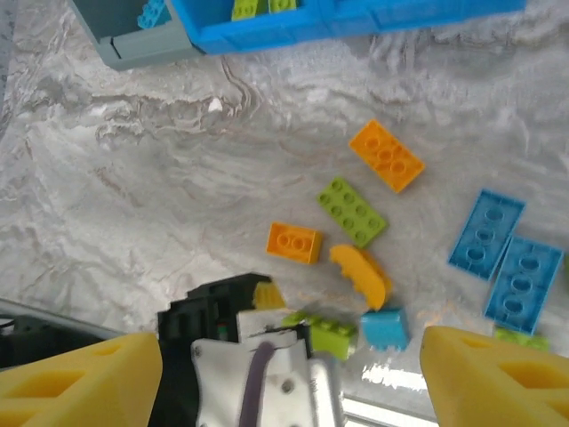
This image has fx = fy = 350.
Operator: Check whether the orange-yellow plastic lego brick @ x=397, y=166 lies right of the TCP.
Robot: Yes.
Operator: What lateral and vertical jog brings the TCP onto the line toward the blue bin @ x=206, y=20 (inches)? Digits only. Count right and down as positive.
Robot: -3.4, -4.1
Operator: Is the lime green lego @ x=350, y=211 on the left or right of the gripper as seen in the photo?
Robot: right
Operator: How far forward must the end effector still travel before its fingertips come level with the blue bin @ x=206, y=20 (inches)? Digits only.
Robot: 14.2
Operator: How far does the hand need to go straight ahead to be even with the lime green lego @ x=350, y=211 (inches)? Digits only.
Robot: 8.3
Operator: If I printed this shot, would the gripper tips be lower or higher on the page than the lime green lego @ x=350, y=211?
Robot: Lower.
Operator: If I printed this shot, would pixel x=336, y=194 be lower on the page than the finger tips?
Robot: No.
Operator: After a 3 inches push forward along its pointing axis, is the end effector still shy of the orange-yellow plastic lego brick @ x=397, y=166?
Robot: Yes.
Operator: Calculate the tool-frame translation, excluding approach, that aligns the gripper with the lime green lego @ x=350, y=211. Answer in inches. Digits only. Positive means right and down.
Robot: 2.3, 2.3
